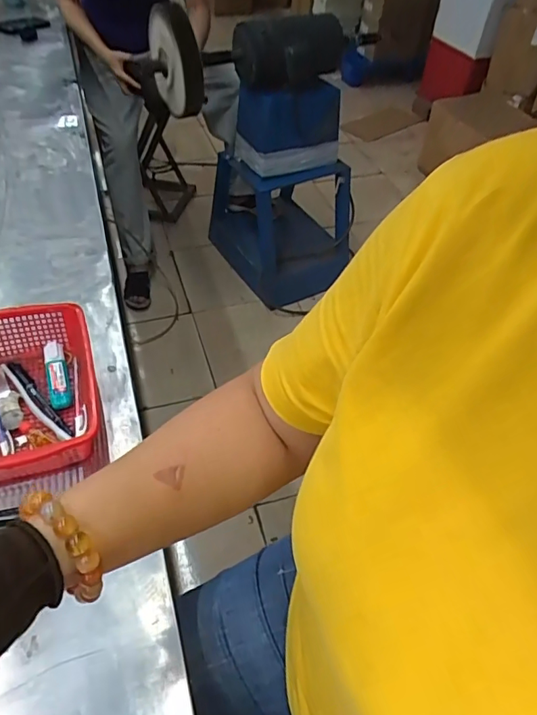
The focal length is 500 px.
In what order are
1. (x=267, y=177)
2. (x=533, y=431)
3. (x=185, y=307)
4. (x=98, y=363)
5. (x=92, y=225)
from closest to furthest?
(x=533, y=431), (x=98, y=363), (x=92, y=225), (x=267, y=177), (x=185, y=307)

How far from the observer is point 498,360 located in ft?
0.675

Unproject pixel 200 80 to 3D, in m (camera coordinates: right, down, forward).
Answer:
(-0.205, -0.838, 1.507)

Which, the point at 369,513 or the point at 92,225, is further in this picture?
the point at 92,225

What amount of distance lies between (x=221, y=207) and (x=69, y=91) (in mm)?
852

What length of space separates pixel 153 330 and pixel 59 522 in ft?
5.029

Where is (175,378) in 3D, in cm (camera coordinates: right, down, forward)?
(-32.9, 7.3, 176.4)

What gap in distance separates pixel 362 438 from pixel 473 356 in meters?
0.063

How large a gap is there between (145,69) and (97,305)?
4.266 feet

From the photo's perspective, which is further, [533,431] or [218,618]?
[218,618]

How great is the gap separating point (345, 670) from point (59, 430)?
0.439 m

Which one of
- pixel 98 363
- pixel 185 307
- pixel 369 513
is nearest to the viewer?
pixel 369 513

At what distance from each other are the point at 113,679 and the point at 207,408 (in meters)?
0.267

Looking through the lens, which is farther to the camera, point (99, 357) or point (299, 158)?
point (299, 158)

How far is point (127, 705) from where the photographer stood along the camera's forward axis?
0.413 metres

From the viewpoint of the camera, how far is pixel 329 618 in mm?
244

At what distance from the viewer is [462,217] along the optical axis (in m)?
0.212

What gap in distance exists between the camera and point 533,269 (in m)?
0.203

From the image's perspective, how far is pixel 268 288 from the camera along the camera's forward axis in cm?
184.3

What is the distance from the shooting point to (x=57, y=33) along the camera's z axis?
136.5 centimetres

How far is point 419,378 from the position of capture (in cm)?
22.3

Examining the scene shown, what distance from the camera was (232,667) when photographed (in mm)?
465

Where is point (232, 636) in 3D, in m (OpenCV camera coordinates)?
(-0.034, 0.266, 0.475)
